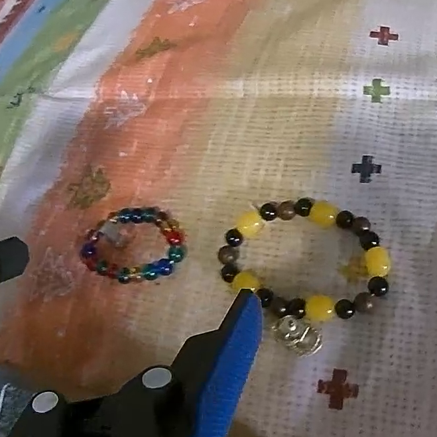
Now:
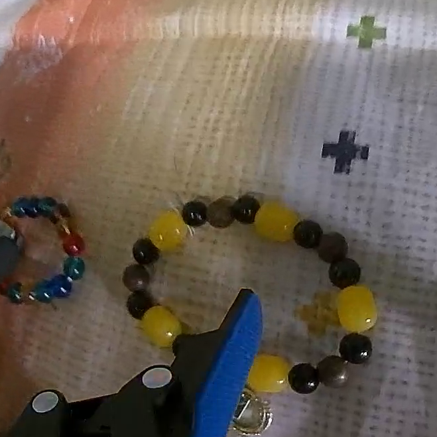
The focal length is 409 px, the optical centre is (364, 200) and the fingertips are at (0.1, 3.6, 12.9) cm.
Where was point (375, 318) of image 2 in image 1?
[390, 268]
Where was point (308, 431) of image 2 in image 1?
[347, 348]
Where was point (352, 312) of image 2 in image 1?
[374, 263]
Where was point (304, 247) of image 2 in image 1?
[342, 228]
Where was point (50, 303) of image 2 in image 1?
[153, 280]
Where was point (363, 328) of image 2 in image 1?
[382, 273]
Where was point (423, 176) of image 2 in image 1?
[417, 181]
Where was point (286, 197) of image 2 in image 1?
[329, 199]
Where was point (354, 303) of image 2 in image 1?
[376, 258]
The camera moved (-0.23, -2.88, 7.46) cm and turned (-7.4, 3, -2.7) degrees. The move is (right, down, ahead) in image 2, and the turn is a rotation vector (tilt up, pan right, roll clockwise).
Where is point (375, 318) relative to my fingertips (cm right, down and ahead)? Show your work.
Same point in image 1: (390, 268)
Lens distortion: small
Without the rotation = (390, 268) rotated by (7.4, -3, 2.7) degrees = (366, 215)
Disparity in y = 215 - 318 = -103 px
Pixels from centre = 215 - 200 = 15 px
Depth = (focal length · move down - pixels from centre · move ahead) / disparity = (409 · (-2.88) - 15 · 7.46) / (-103) = (-1177.92 - 111.9) / (-103) = -1289.82 / (-103) = 12.5 cm
Right of the camera = (x - centre x) · depth / focal length = (375 - 364) · 12.5 / 409 = 0.3 cm
Down from the camera = (y - centre y) · depth / focal length = (318 - 200) · 12.5 / 409 = 3.6 cm
Offset = (right, down, depth) - fingertips = (0.3, 3.6, 12.5) - (0.1, 3.6, 12.9) = (0.2, 0.0, -0.4) cm
If I closed now, would that point be between the fingertips? yes
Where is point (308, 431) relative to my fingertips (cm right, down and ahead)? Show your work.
Same point in image 1: (347, 348)
Lens distortion: too large to triangulate
Depth ≈ 11.3 cm
Right of the camera ≈ -1.8 cm
Down from the camera ≈ 7.2 cm
Offset = (right, down, depth) - fingertips = (-1.8, 7.2, 11.3) - (0.1, 3.6, 12.9) = (-1.9, 3.6, -1.6) cm
If I closed now, would that point be between the fingertips? no
